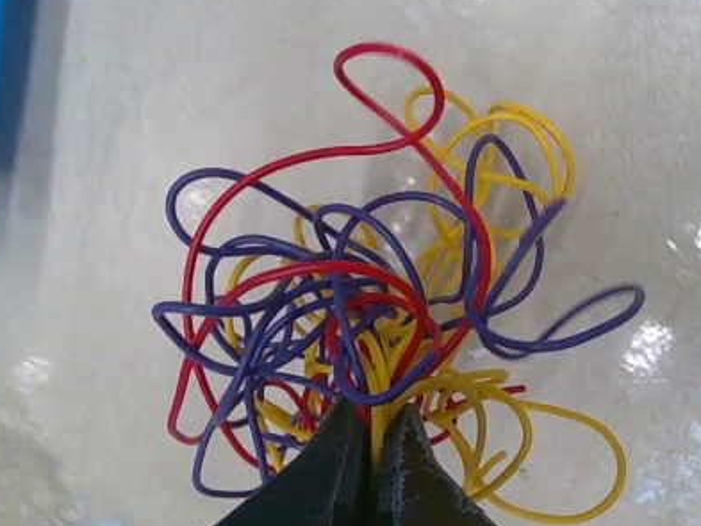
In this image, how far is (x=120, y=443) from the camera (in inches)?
10.55

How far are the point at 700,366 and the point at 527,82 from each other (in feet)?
0.31

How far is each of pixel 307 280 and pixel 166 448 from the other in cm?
13.7

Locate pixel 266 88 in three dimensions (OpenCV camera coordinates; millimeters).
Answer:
(-24, -51, 211)

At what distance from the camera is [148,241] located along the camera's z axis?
9.39 inches

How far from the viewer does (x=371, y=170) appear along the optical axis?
20.7 centimetres

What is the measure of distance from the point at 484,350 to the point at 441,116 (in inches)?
2.82

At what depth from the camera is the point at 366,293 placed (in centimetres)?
14.8

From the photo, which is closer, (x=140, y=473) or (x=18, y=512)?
(x=140, y=473)

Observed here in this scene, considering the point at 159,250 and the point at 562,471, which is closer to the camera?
the point at 562,471

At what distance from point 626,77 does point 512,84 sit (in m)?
0.03

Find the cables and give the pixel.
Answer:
(370, 309)

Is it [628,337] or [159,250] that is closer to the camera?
[628,337]

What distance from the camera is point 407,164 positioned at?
0.20 m

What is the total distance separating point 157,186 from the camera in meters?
0.23

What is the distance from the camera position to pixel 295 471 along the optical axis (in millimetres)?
100

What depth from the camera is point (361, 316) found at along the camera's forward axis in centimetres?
14.9

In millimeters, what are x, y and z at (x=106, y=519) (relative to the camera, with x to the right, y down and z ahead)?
(-97, 103, 282)
